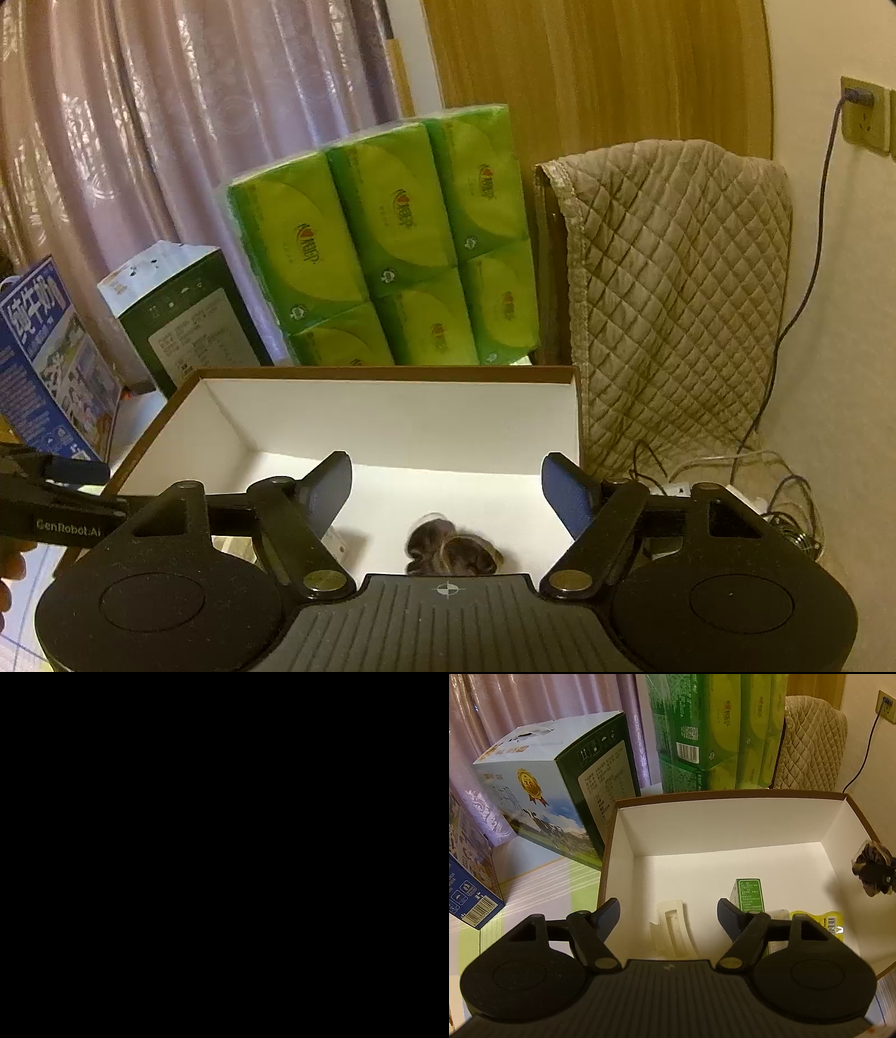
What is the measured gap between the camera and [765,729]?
275 mm

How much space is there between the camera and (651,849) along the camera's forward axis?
31.7 centimetres

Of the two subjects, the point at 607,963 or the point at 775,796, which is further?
the point at 775,796

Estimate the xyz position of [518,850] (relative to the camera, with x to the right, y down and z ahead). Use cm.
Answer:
(-31.5, -0.8, 35.7)

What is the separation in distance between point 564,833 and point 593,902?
106 mm

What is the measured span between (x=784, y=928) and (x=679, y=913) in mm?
192

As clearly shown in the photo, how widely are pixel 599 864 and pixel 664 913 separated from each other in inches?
4.67

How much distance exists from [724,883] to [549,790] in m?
0.256

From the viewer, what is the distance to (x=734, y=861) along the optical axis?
31.9cm

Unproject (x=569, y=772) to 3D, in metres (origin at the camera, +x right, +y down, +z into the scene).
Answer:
(-0.100, -0.080, 0.178)

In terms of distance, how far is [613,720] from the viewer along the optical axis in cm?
20.7

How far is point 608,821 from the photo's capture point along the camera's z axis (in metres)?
0.271

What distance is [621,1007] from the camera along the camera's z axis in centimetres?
4.3

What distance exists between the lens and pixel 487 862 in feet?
1.019

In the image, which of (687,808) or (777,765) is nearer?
(687,808)

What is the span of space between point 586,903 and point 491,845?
32.6cm

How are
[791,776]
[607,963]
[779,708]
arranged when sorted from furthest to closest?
[791,776] > [779,708] > [607,963]

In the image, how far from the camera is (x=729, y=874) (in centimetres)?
30.7

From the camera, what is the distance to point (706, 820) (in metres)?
0.272

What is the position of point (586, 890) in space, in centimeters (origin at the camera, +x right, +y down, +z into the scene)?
(-13.2, 5.3, 30.4)

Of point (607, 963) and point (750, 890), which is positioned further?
point (750, 890)

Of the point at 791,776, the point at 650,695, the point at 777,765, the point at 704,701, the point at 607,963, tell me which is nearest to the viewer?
the point at 607,963

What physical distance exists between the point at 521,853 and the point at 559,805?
9.17 inches
